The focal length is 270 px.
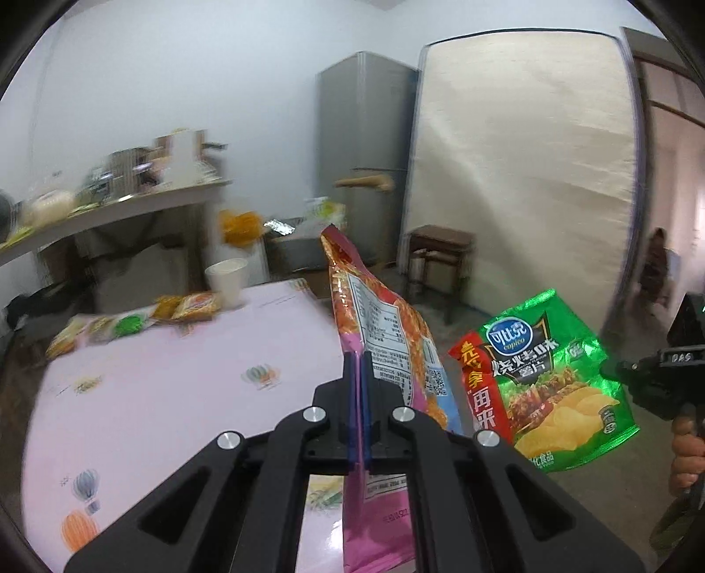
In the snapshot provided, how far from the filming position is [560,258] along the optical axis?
101.7 cm

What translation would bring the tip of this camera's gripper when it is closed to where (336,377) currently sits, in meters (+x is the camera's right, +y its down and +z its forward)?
(-0.020, 0.069, 0.213)

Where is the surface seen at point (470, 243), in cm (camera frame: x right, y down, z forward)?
(58.7, -26.7, 123.6)

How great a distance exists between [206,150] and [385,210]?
1.394m

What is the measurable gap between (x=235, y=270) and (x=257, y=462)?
46.1 cm

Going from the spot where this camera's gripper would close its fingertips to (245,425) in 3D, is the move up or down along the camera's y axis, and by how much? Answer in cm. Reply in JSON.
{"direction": "down", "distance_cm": 10.8}

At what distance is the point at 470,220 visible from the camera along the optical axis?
54.52 inches

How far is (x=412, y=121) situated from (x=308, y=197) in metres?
1.019

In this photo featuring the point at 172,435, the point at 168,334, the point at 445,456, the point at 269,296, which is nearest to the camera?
the point at 445,456

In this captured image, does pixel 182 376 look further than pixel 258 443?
Yes

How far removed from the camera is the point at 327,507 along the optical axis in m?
0.183

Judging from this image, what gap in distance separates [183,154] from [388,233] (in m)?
1.521

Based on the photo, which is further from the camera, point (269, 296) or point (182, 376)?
point (269, 296)

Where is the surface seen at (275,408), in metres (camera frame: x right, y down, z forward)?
(-0.090, 0.130, 0.289)

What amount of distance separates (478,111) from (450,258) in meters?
0.907

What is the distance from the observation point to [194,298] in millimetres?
495

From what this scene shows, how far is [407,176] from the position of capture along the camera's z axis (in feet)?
5.570

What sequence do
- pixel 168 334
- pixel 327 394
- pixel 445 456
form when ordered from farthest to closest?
pixel 168 334 > pixel 327 394 > pixel 445 456

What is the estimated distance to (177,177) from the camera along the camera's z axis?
58.2cm

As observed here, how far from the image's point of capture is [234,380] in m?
0.325

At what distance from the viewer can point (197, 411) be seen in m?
0.267

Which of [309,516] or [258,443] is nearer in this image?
[258,443]

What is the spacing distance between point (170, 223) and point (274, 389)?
1505mm

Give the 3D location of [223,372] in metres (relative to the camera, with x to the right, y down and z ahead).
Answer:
(-0.179, 0.105, 0.336)

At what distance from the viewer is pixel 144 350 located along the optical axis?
0.354 meters

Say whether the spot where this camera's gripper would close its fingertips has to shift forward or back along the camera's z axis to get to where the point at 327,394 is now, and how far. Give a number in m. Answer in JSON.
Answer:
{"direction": "back", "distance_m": 0.037}

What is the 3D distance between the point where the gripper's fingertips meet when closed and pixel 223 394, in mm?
251
